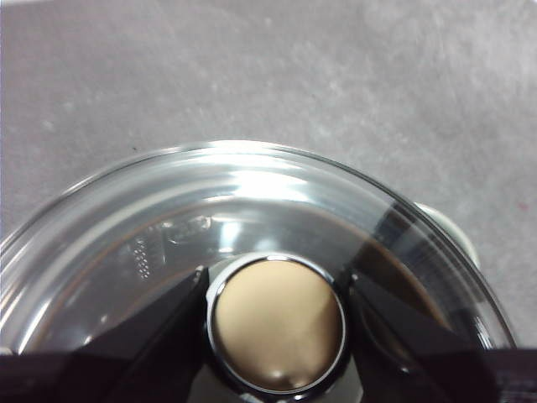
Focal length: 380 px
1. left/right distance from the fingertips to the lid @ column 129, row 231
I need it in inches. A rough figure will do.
left: 3 in
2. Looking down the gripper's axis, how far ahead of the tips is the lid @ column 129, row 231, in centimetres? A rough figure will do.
5 cm
